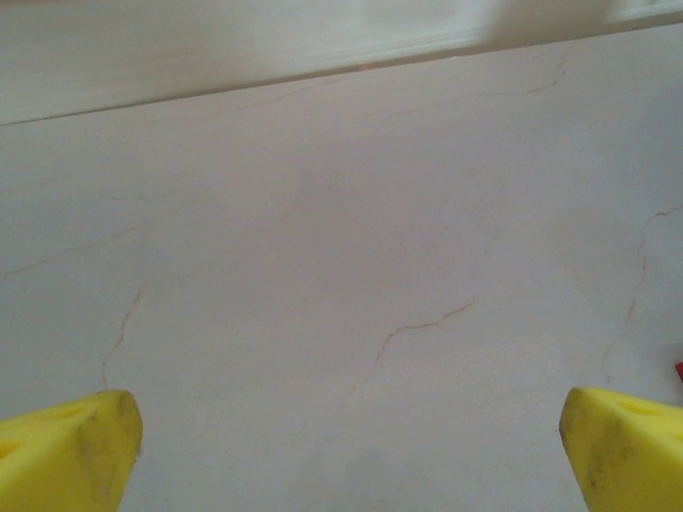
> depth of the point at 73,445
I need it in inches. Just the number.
2.9
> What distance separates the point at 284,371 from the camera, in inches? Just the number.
12.3
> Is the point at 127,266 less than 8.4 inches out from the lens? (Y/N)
N
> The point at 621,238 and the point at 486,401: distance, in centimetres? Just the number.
18.5
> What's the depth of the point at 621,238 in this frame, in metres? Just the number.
0.349
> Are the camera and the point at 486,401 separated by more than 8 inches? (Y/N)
Y
